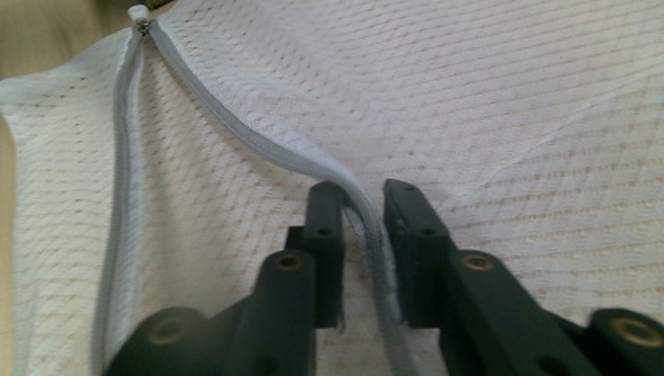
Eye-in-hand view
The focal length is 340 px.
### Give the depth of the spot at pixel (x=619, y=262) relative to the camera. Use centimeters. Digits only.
10

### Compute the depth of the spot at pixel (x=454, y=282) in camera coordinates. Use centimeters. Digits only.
6

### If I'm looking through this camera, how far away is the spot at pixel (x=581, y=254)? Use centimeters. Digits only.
10

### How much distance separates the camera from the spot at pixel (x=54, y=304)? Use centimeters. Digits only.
11

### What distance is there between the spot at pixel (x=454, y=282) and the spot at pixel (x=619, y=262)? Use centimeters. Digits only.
7

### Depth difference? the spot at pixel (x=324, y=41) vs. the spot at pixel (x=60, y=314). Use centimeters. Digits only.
6

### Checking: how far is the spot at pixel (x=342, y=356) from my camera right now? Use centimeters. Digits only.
8

